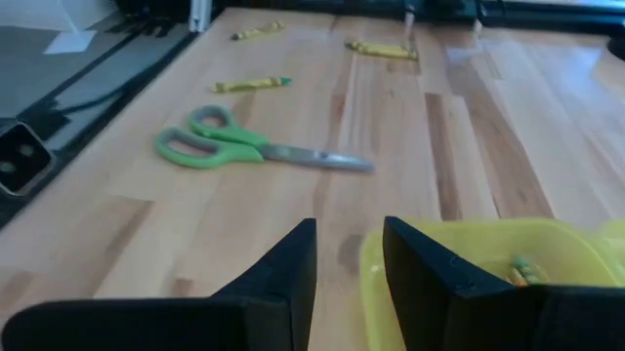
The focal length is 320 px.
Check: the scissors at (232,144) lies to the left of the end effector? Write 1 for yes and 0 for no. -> 1
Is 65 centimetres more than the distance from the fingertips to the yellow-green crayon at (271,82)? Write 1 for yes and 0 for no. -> 1
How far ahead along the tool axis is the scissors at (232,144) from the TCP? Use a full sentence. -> Along the gripper's pointing direction, the scissors at (232,144) lies ahead of the fingertips by 0.18 metres.
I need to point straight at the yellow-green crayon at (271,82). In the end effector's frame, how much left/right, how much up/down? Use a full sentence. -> To line the gripper up with the yellow-green crayon at (271,82) in its own frame, it should move 0.06 metres to the left and 0.03 metres up.
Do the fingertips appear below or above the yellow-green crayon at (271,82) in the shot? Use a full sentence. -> The fingertips appear below the yellow-green crayon at (271,82) in the shot.
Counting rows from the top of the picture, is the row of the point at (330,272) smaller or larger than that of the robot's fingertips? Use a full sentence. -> The row number is larger for the point at (330,272).
